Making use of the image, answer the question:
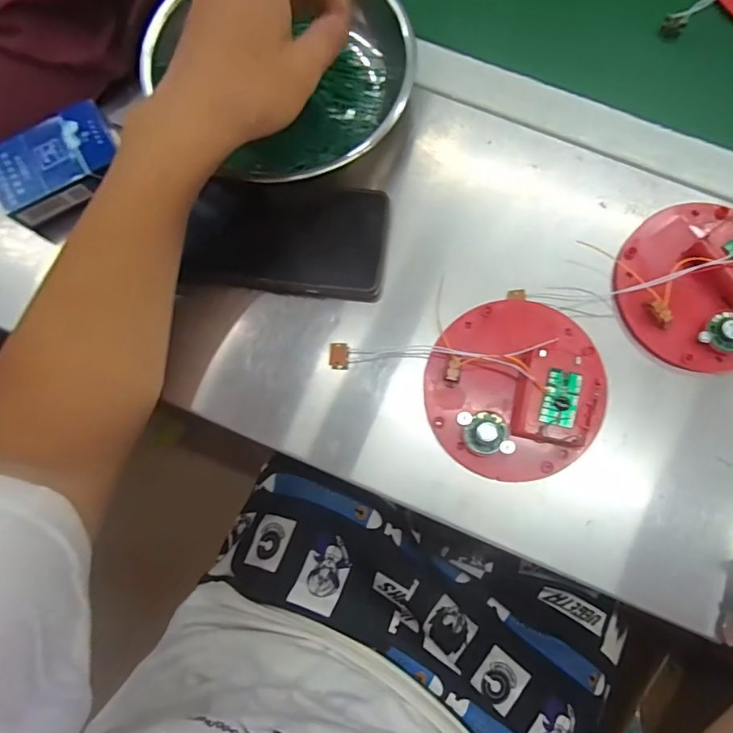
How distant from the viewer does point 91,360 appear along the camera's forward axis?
323 mm

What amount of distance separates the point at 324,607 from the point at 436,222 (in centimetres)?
32.4

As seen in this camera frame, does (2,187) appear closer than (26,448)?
No

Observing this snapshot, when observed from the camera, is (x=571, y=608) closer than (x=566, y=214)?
No

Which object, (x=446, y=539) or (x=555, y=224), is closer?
(x=555, y=224)

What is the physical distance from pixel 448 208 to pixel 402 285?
6.7 cm

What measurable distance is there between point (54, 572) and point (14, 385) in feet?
0.374

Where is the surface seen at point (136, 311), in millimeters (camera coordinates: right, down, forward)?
(-143, -33, 325)

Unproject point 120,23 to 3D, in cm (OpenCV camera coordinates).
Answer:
(-18.0, -25.4, 40.0)

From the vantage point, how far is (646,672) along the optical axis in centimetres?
57.5

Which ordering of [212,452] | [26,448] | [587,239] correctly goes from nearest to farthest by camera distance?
[26,448]
[587,239]
[212,452]

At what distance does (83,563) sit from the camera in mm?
297

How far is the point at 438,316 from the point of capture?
1.140ft

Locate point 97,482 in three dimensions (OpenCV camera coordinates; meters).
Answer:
(-0.176, 0.078, 0.335)

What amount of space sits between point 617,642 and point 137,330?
1.547 ft

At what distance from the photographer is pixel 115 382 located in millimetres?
331

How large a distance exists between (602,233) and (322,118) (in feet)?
0.749

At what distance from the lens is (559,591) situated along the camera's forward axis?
15.90 inches

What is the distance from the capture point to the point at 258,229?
0.384 m

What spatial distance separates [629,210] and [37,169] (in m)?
0.426

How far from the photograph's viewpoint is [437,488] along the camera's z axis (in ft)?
1.040

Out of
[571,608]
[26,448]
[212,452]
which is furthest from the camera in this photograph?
[212,452]

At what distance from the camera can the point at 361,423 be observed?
1.094 feet
